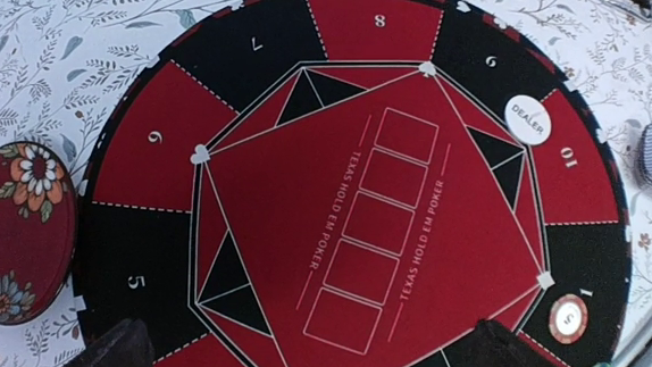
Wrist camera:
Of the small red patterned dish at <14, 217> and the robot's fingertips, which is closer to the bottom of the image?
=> The robot's fingertips are closer to the bottom edge than the small red patterned dish at <14, 217>.
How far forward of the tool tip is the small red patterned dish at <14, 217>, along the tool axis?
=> Looks like 151 millimetres.
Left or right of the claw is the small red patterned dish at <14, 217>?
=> Left!
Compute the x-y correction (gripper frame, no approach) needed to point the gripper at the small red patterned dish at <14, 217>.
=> Shift 255 millimetres left and 80 millimetres down.
